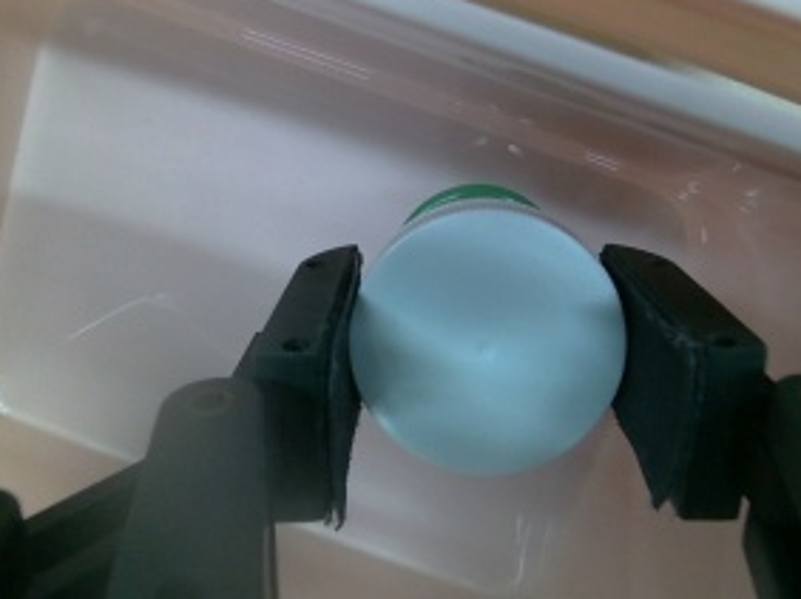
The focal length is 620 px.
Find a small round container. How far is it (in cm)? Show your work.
Location: (487, 322)
Opposite edges: (382, 256), (593, 425)
Size in pixels = sqrt((593 - 382)^2 + (425 - 256)^2) = 270 px
Physical size: about 3.9 cm
Depth = focal length * physical size / size in pixels = 620 * 3.9 / 270 = 9.0 cm
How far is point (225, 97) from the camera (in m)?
0.185
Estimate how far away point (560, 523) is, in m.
0.202
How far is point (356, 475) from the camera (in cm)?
20.4
